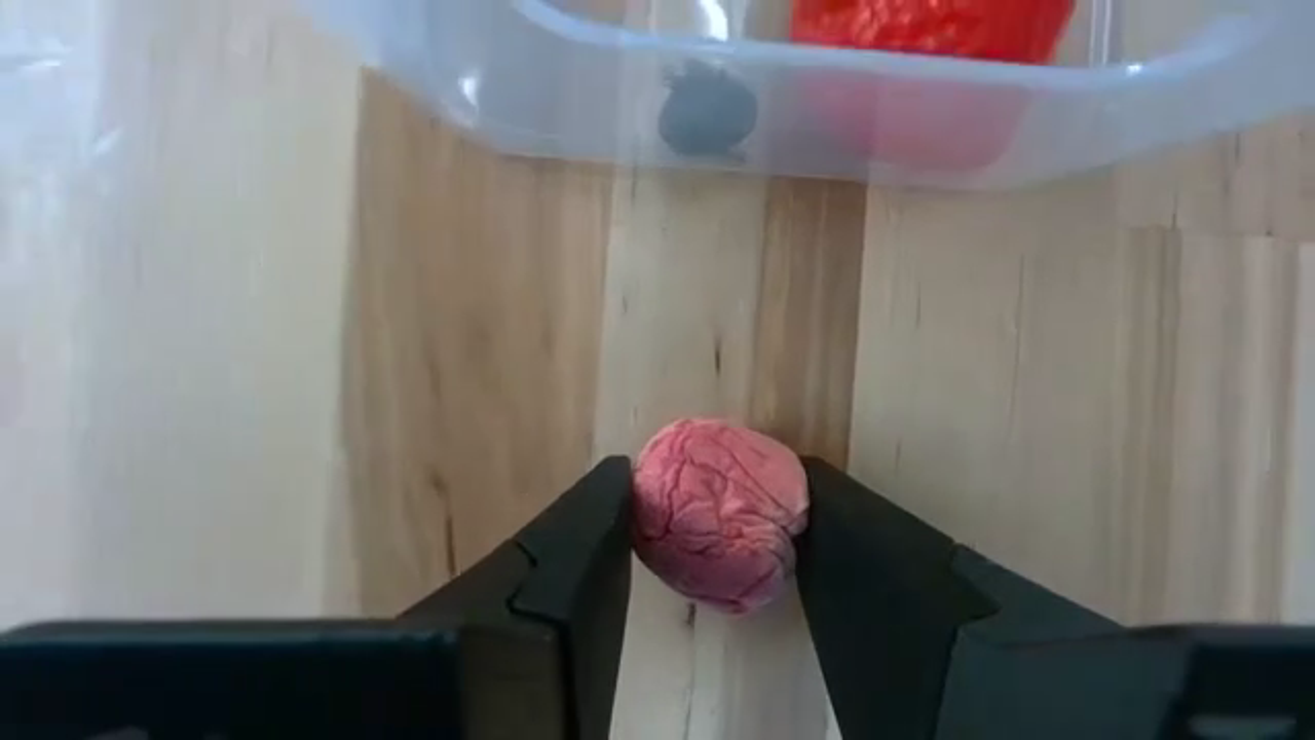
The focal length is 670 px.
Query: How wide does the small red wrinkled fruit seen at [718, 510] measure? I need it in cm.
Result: approximately 2.4 centimetres
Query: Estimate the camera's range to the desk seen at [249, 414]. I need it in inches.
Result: approximately 4.4 inches
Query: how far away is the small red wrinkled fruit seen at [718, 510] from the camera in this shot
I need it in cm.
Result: approximately 9.2 centimetres
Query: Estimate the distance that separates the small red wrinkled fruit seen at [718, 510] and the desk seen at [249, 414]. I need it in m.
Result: approximately 0.080 metres
